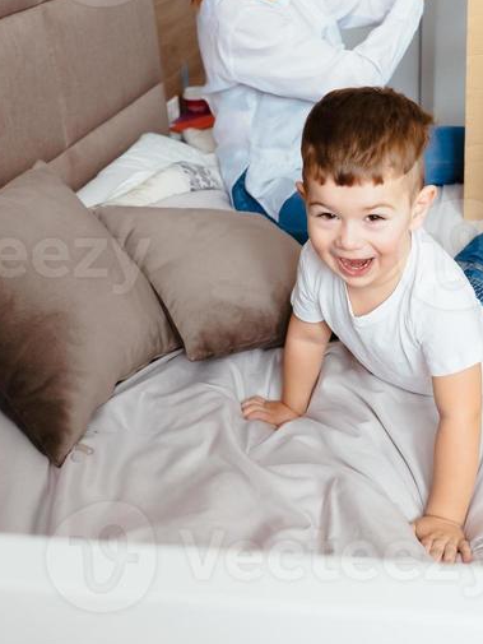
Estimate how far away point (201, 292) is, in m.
1.18
